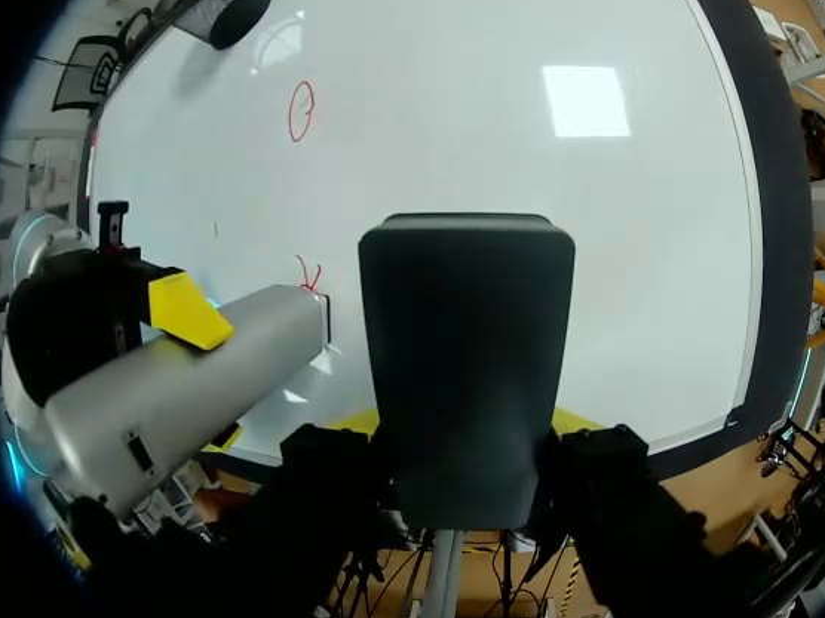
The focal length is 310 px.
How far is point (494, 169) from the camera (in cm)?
17.8
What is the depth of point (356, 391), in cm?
21.8
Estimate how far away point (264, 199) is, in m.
0.195
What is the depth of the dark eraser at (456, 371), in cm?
8.4
